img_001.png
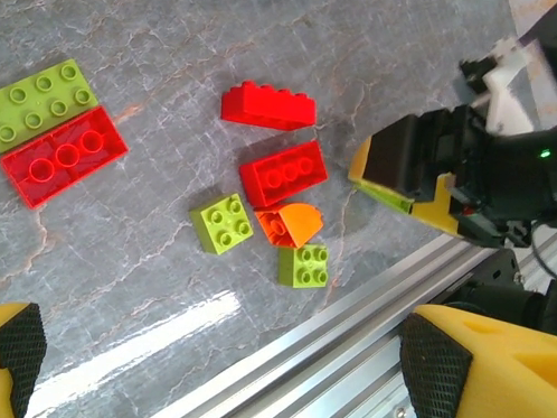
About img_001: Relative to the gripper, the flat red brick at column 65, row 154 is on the left.
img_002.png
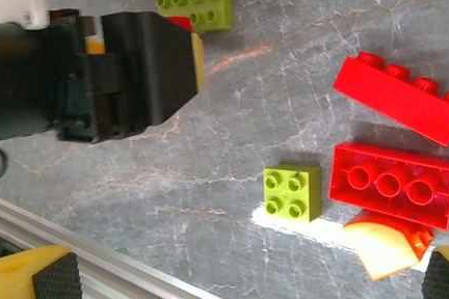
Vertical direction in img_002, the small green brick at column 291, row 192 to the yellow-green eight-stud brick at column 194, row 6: up.
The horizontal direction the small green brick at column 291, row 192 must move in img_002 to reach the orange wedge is right.
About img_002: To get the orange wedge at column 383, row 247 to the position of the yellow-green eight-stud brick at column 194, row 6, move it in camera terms 4.2in left, 5.7in up and 3.4in forward.
